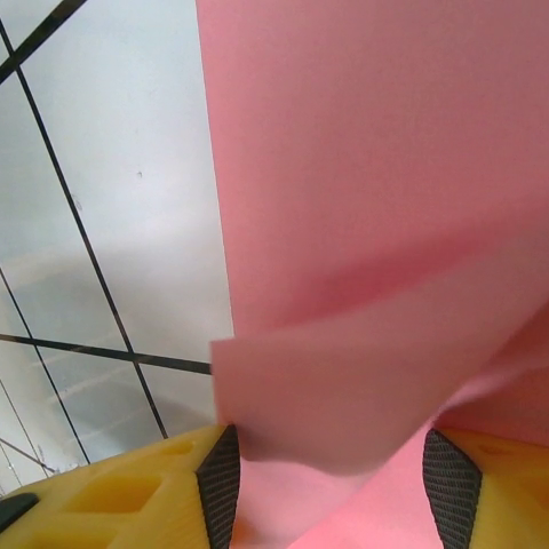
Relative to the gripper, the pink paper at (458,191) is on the right.
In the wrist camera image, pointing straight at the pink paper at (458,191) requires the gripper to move up.
